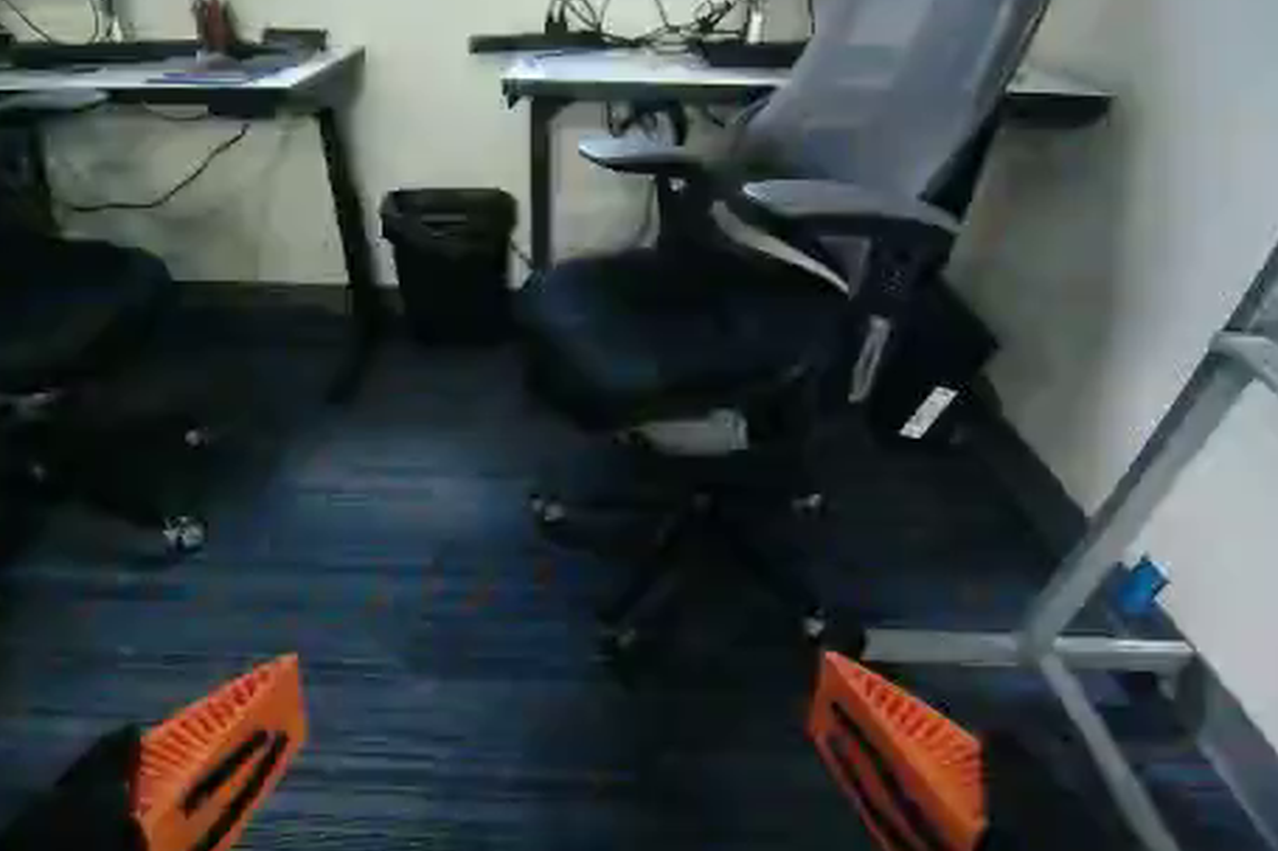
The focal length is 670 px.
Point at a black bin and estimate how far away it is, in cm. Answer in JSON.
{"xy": [453, 259], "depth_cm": 189.0}
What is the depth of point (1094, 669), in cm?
120.6
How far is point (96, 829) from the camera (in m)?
0.115
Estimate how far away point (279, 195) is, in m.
2.090
